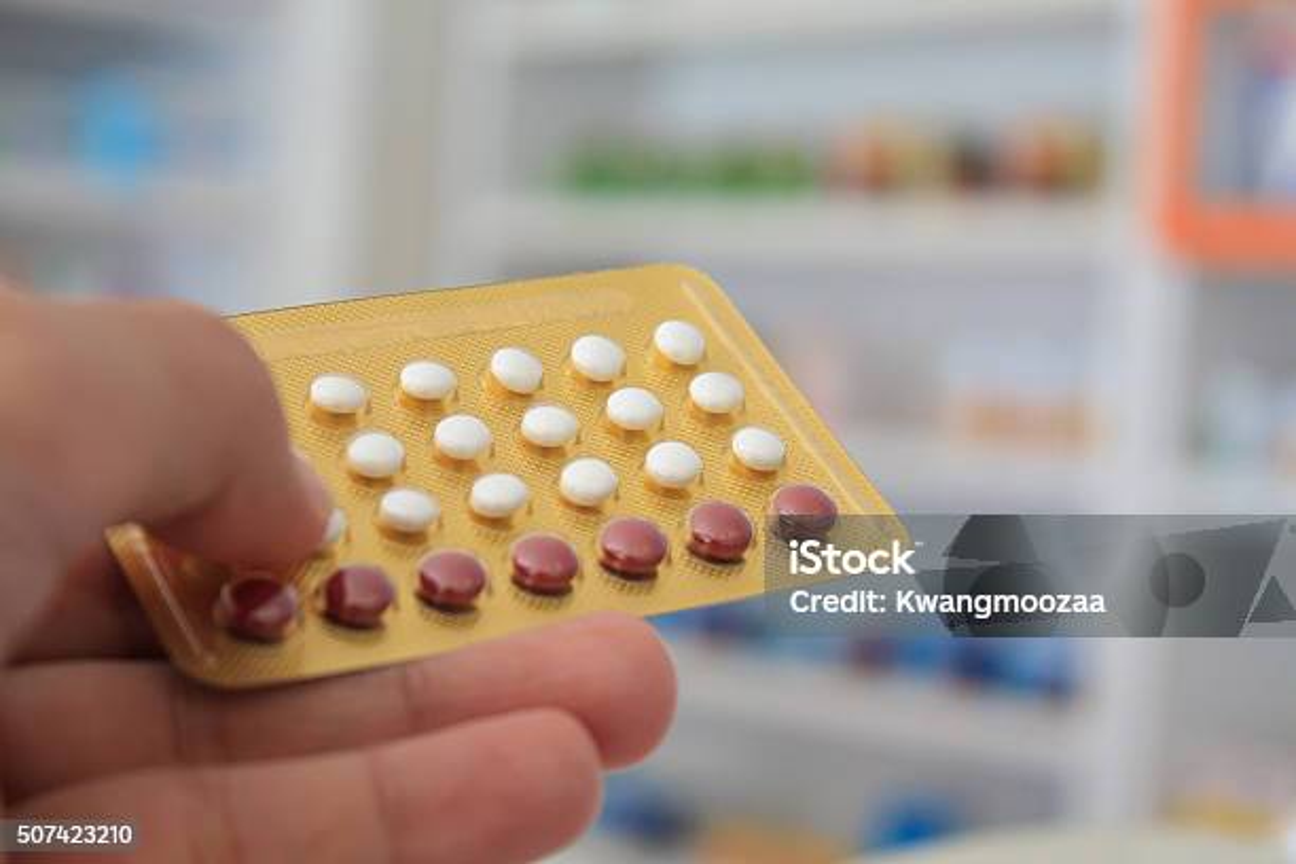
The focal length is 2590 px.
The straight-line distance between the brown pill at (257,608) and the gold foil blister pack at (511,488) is 0.036 m.
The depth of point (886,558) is 0.307 m.
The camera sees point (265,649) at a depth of 0.293 m.
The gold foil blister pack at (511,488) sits 0.311 m from the camera.
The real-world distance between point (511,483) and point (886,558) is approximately 0.046 m.
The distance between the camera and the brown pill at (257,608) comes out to 0.291 m.
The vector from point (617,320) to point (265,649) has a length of 0.073 m.
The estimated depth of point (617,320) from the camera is 0.340 m.
